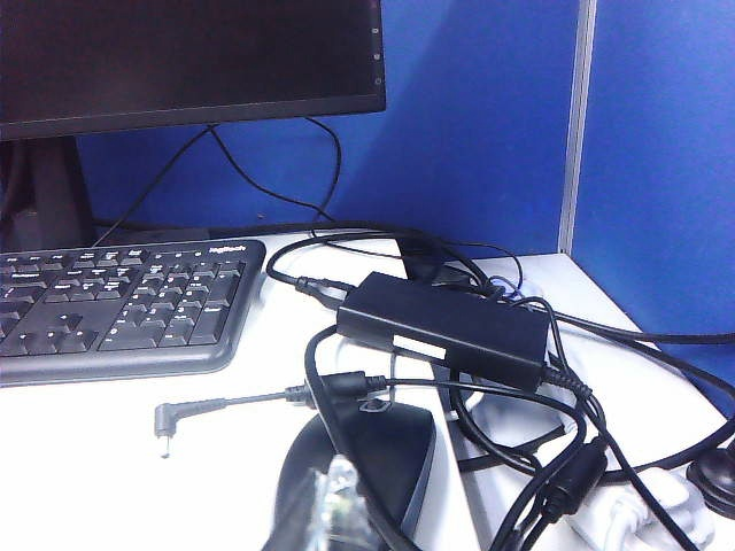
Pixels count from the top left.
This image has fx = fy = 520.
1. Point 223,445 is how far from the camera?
27.4 cm.
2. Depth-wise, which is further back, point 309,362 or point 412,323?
I'd go with point 412,323.
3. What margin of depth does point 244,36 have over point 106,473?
Point 244,36 is farther by 10.8 cm.
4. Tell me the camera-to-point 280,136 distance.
Estimated at 55.1 cm.
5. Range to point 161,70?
Depth: 37.6 cm.
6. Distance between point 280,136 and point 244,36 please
18.3 cm
